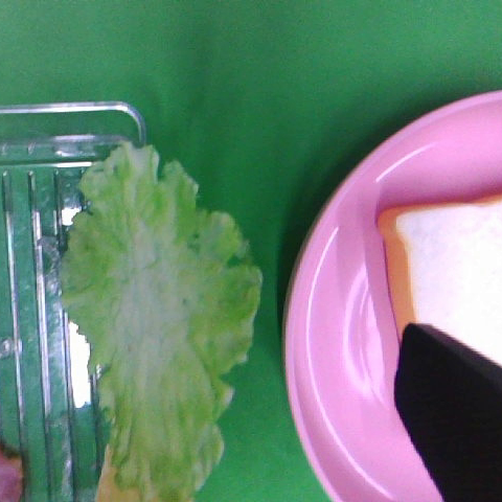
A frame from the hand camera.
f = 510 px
Q: fingertip offset to the plate at [465, 151] in gripper frame? Use a full sentence.
=> To land the fingertips on the plate at [465, 151], translate the gripper 12.4 cm right, 2.2 cm up and 12.7 cm forward.
Lateral shift needed to align the end effector with the lettuce leaf? Use a full sentence.
=> For the fingers to line up with the lettuce leaf, the hand should shift 1.0 cm left.
How far does the arm still need to advance before the fingertips are even with the bread slice at [457, 255]? Use a full sentence.
=> Ignoring sideways offset, the bread slice at [457, 255] is ahead of the fingertips along the gripper's axis by 9.6 cm.
In the approach direction, what's the distance between the fingertips and the lettuce leaf? Use a full sentence.
=> To be level with the lettuce leaf, the gripper must still advance 5.1 cm.
Relative to my fingertips, how far to the side is the bread slice at [457, 255]? Use a full sentence.
=> With respect to the gripper tips, the lateral displacement of the bread slice at [457, 255] is 11.2 cm right.
